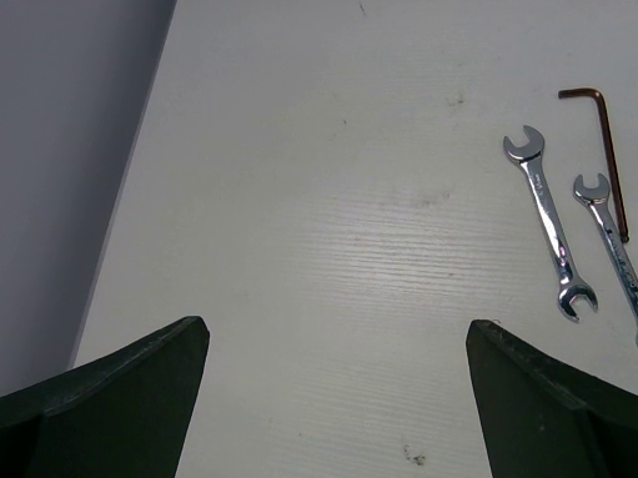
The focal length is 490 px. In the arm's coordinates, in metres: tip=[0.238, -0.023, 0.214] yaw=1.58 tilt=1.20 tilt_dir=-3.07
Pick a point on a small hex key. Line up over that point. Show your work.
Small hex key: at (584, 91)
Spot straight below the gripper: (396, 386)
Error right in the image ≈ 0.150 m
Error up in the image ≈ 0.217 m
Image right, in the arm's axes = (cos(yaw), sin(yaw)) = (cos(1.58), sin(1.58)) = (-0.009, 1.000)
Image up, in the arm's axes = (-sin(yaw), cos(yaw)) = (-1.000, -0.009)
Move = error right × image right + error up × image up = 0.150 × (-0.009, 1.000) + 0.217 × (-1.000, -0.009) = (-0.218, 0.148) m
Goal = tip + move = (0.238, -0.023) + (-0.218, 0.148) = (0.020, 0.125) m
Length of the move = √((-0.218)² + 0.148²) = 0.263 m
Lined up before the move (within 0.02 m)? 0.263 ≥ 0.02, so no
